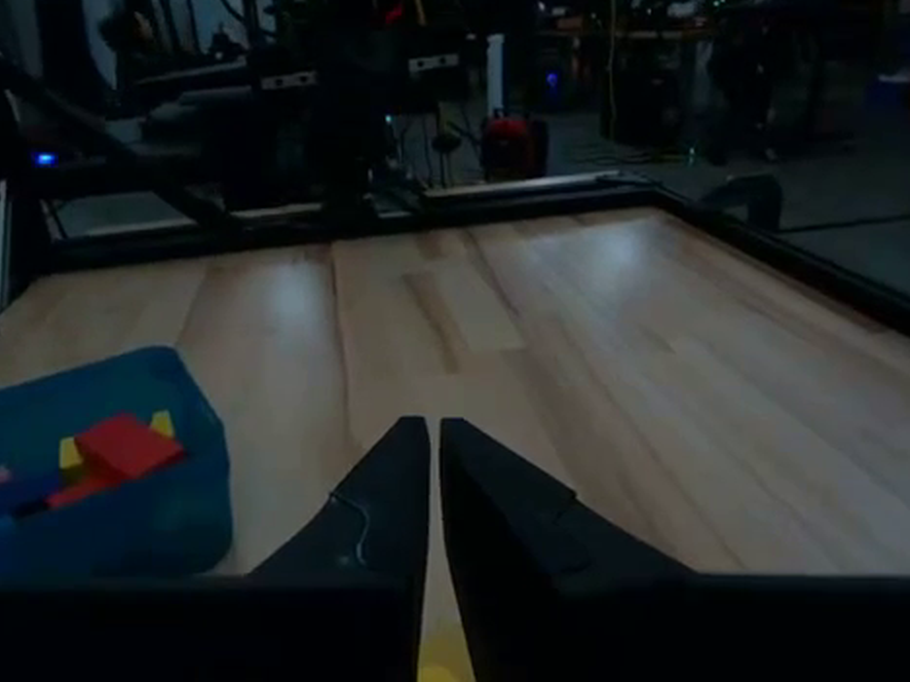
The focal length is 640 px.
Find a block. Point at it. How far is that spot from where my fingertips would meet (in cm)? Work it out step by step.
Where the fingertips would meet: at (436, 441), depth ≈ 10.9 cm
Block: at (125, 449), depth ≈ 30.9 cm
Ahead = object depth − fingertip depth = 30.9 − 10.9 = 20.0 cm
Right of the fingertips ≈ -13.3 cm
Down from the fingertips ≈ 3.8 cm
Total distance = √(ahead² + right² + down²) = √(20.0² + (-13.3)² + 3.8²) = 24.3 cm
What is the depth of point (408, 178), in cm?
74.5
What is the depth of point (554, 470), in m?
0.343
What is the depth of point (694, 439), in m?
0.355
